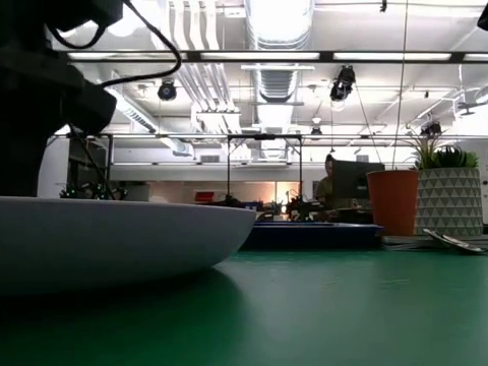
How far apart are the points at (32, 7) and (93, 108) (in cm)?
9.0
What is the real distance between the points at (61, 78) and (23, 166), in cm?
8.0
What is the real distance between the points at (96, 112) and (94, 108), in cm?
0.4
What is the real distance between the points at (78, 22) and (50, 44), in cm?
4.6
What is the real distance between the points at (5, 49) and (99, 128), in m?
0.134
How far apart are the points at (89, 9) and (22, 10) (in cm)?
6.7
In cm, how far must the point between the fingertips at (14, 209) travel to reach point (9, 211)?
1.9
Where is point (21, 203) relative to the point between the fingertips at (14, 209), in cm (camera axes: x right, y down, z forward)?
1.7, -0.6, -1.5
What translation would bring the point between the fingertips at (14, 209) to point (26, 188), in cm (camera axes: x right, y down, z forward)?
2.0, -1.8, -1.3
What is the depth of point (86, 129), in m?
0.354
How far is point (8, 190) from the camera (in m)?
0.258
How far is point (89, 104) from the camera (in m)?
0.320
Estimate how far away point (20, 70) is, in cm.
22.2
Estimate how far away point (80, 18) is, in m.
0.288
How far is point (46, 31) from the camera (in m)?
0.309
